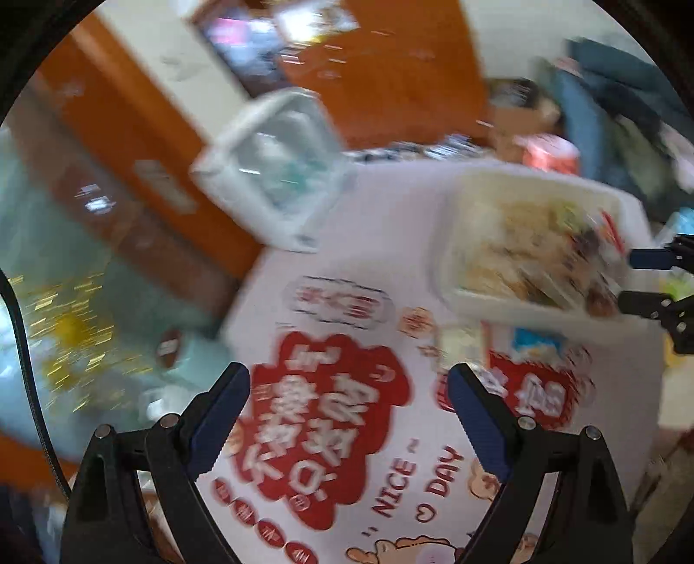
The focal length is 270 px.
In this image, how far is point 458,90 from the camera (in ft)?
3.953

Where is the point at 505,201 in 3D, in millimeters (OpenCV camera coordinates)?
(290, -168, 399)

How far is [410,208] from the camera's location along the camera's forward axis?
0.511 metres

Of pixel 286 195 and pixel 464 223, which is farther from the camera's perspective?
pixel 286 195

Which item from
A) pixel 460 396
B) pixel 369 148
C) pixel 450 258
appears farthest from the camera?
pixel 369 148

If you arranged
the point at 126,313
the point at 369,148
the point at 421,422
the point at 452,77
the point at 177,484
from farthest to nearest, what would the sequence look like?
the point at 369,148 → the point at 452,77 → the point at 126,313 → the point at 421,422 → the point at 177,484

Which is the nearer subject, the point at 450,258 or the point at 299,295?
the point at 450,258

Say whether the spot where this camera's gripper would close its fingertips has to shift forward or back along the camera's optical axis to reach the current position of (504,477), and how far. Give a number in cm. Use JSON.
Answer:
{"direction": "back", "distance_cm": 7.3}

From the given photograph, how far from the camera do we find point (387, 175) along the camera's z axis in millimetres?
594

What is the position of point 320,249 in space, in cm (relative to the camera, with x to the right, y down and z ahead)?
(-5.1, -9.4, 55.5)

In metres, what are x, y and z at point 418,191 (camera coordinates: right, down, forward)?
(0.157, -0.220, 0.527)

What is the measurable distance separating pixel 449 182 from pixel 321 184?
269mm

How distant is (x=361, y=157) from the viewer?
75.18 inches

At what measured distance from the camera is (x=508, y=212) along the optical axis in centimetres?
38.6

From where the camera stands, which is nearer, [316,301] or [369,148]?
[316,301]

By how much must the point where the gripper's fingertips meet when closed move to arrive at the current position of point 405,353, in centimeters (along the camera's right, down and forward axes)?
(8.9, 5.3, 24.9)

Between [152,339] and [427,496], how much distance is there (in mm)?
583

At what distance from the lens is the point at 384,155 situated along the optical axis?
5.910 ft

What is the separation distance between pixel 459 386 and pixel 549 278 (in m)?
0.248

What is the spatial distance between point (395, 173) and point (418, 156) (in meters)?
1.334

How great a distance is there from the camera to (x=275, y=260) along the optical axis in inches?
23.48

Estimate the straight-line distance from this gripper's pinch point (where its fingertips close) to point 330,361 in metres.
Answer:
0.303

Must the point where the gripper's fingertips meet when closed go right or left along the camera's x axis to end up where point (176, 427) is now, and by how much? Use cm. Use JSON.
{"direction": "left", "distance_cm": 5.7}

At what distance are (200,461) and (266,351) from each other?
43.5cm

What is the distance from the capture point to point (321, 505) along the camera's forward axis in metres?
0.306

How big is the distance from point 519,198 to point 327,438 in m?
0.511

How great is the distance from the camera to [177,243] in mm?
473
